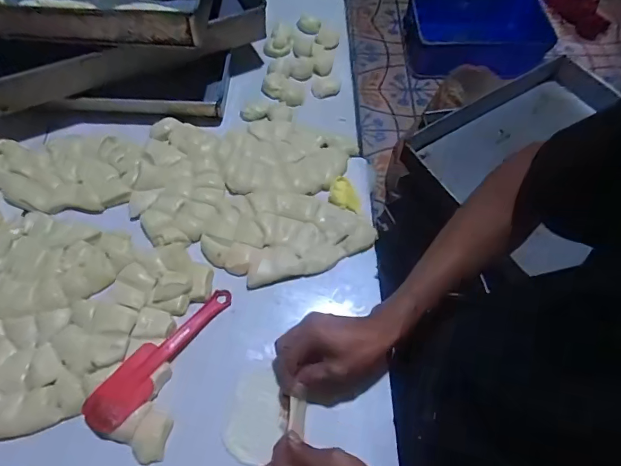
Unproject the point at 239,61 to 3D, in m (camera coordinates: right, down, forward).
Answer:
(-0.130, -0.314, 0.759)

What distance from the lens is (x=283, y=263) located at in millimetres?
550

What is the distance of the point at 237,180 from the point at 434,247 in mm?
298

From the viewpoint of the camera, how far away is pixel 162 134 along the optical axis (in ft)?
2.14

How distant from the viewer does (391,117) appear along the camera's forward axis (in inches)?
75.47

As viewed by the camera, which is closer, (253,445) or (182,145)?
(253,445)

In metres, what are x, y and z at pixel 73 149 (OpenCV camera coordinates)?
(-0.365, -0.129, 0.631)

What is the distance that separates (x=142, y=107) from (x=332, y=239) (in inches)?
14.45

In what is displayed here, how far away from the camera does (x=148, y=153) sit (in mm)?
618

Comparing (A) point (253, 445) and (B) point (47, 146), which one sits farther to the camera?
(B) point (47, 146)

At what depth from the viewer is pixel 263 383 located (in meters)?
0.48

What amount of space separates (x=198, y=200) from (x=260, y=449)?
32.7 cm

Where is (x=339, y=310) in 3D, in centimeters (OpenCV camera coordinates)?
(3.6, 9.9, 53.6)

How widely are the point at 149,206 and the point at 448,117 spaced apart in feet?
2.03

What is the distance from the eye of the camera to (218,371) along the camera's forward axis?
47.9 centimetres

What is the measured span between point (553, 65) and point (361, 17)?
1.53 meters

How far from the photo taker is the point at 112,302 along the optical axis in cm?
50.9

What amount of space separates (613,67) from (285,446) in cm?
263.7

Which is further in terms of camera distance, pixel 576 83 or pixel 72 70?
pixel 576 83

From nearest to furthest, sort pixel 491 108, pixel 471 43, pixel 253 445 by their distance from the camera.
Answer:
pixel 253 445 → pixel 491 108 → pixel 471 43

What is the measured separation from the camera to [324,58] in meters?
0.75

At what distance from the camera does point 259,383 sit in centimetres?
47.9

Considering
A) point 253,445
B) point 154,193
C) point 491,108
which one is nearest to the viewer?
point 253,445
